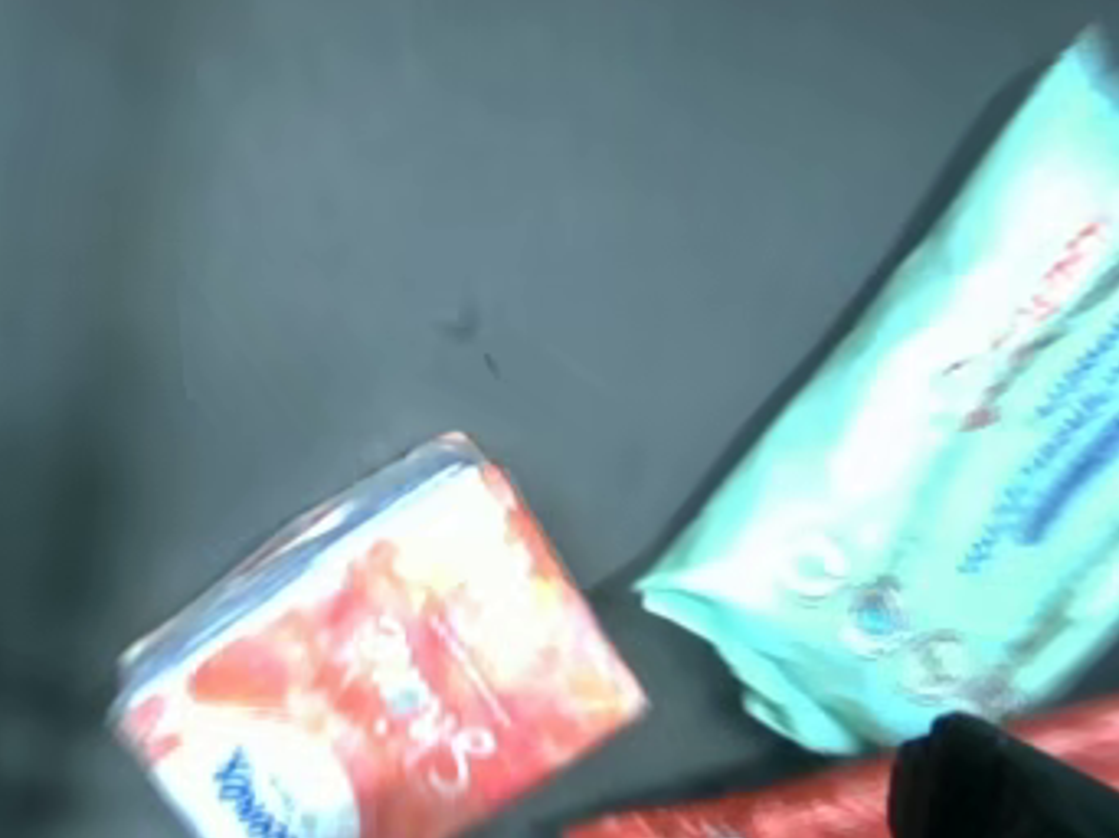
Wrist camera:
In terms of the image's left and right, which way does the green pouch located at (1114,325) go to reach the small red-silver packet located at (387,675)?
left
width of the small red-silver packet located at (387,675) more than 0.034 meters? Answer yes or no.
Yes
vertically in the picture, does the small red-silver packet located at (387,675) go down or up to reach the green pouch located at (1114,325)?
up
